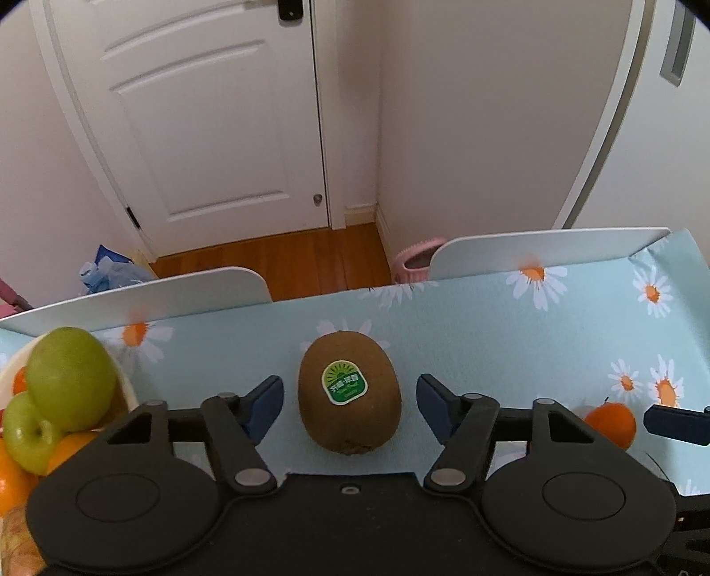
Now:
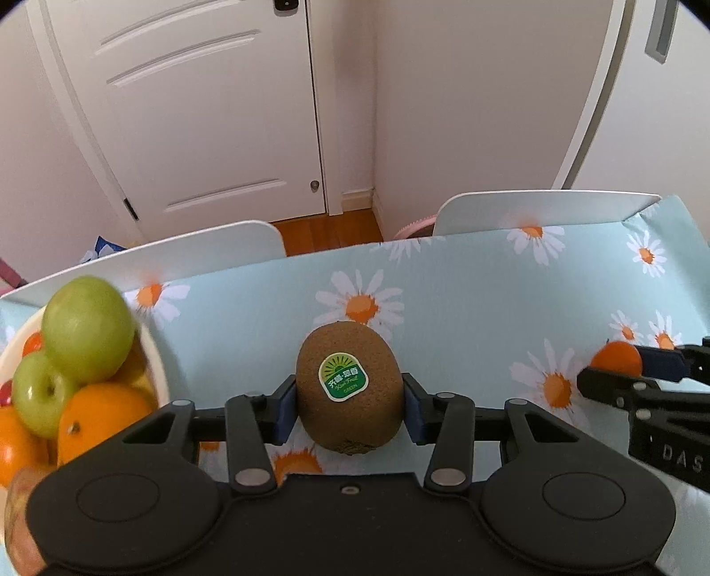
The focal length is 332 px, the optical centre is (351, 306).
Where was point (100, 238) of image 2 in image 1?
[101, 247]
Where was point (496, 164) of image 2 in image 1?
[500, 189]
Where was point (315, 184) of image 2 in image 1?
[318, 198]
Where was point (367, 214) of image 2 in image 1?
[370, 229]
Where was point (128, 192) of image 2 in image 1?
[131, 201]
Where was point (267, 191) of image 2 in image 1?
[270, 204]
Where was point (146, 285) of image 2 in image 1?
[132, 323]
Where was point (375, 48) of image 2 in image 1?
[380, 60]
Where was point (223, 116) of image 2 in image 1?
[226, 127]
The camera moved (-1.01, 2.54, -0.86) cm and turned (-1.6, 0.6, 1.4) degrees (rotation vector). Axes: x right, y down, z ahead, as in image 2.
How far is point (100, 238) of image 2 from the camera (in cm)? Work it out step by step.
In image 1: (101, 247)
Lens distortion: too large to triangulate
Depth by eye ≈ 91.4 cm
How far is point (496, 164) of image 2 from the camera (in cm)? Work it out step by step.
In image 1: (500, 189)
Lens distortion: too large to triangulate
Depth by eye ≈ 41.0 cm
